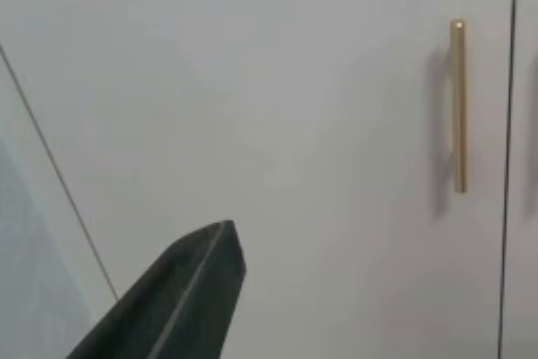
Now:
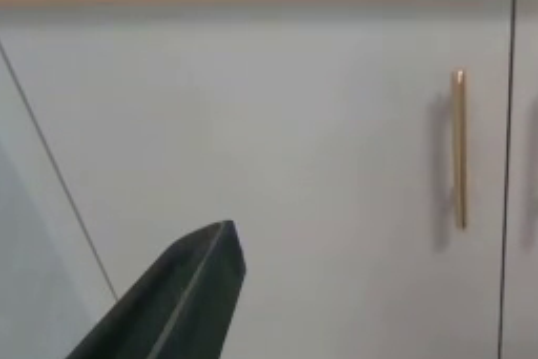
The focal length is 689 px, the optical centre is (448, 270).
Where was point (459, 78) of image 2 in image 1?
[457, 31]
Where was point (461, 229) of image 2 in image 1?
[460, 195]
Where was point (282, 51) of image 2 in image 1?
[273, 2]
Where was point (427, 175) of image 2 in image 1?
[425, 137]
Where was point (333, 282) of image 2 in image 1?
[328, 253]
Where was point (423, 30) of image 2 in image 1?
out of view
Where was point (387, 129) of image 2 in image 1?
[384, 87]
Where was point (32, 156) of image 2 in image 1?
[14, 118]
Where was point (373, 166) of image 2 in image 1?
[368, 128]
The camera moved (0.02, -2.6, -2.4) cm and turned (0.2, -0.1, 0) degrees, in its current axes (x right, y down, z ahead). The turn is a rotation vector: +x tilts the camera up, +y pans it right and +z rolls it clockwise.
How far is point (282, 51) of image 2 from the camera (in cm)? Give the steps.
In image 1: (273, 2)
Lens distortion: small
With the camera's turn undone = (273, 2) rotated by (-0.2, 0.1, 0) degrees = (275, 5)
Shift in y = 5 - 51 = -46 px
Pixels from centre = 5 - 270 = -265 px
Depth = (focal length * move down - pixels from centre * move ahead) / shift = (689 * (-2.6) - (-265) * (-2.4)) / (-46) = (-1791.4 - 636) / (-46) = -2427.4 / (-46) = 52.8 cm
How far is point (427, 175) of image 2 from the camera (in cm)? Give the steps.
In image 1: (425, 137)
Lens distortion: small
With the camera's turn undone = (425, 137) rotated by (-0.2, 0.1, 0) degrees = (426, 140)
Shift in y = 140 - 175 = -35 px
Pixels from centre = 140 - 270 = -130 px
Depth = (focal length * move down - pixels from centre * move ahead) / shift = (689 * (-2.6) - (-130) * (-2.4)) / (-35) = (-1791.4 - 312) / (-35) = -2103.4 / (-35) = 60.1 cm
